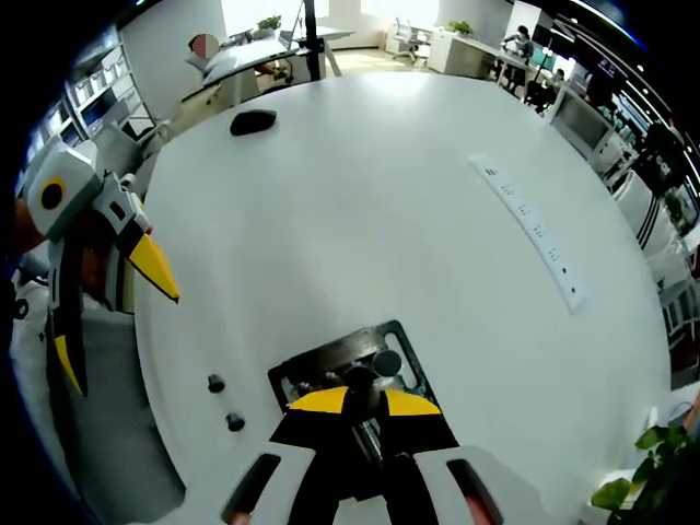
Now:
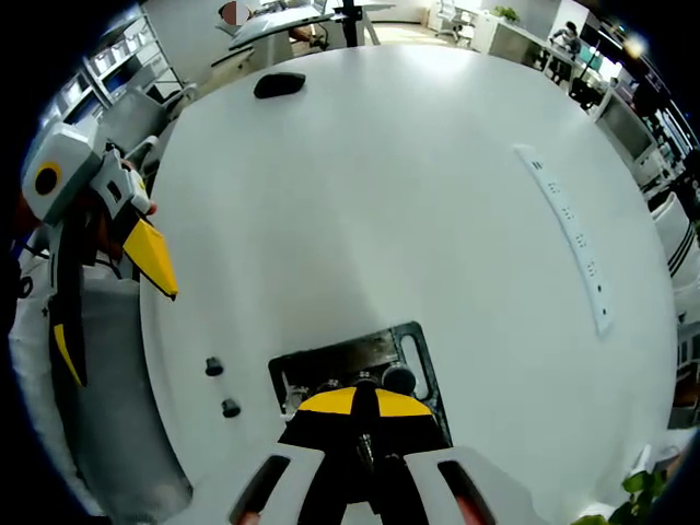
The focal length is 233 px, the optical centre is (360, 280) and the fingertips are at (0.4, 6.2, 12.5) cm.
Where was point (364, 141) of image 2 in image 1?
[333, 169]
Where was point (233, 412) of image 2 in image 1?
[238, 425]
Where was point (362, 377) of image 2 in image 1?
[355, 365]
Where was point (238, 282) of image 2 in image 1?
[229, 302]
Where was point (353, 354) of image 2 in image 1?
[343, 347]
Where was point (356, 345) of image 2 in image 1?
[344, 340]
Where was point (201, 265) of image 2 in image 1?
[192, 289]
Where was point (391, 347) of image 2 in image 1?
[375, 338]
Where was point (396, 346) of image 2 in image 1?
[380, 340]
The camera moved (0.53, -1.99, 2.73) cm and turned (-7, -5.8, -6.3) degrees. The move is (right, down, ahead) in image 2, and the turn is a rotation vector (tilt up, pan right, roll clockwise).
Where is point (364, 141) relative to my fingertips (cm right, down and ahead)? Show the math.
Same point in image 1: (333, 169)
Lens distortion: too large to triangulate
Depth by eye ≈ 24.9 cm
Right of the camera ≈ 0.5 cm
Down from the camera ≈ -17.0 cm
Offset = (right, down, depth) - fingertips = (0.5, -17.0, 24.9) - (0.4, 6.2, 12.5) = (0.1, -23.2, 12.4) cm
Would closing now pinch that exact spot? no
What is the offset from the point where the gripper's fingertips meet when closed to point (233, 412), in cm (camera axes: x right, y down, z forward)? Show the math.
Same point in image 1: (238, 425)
Lens distortion: significant, but it mostly cancels in the depth
Without the rotation = (238, 425) rotated by (7, 5.8, 6.3) degrees = (261, 371)
Shift in y = 371 - 412 = -41 px
Pixels from centre = 371 - 280 = 91 px
Depth = (focal length · move down - pixels from centre · move ahead) / shift = (233 · (-1.99) - 91 · 2.73) / (-41) = (-463.67 - 248.43) / (-41) = -712.1 / (-41) = 17.4 cm
Right of the camera ≈ -12.4 cm
Down from the camera ≈ 12.9 cm
Offset = (right, down, depth) - fingertips = (-12.4, 12.9, 17.4) - (0.4, 6.2, 12.5) = (-12.8, 6.7, 4.9) cm
Would closing now pinch that exact spot? no
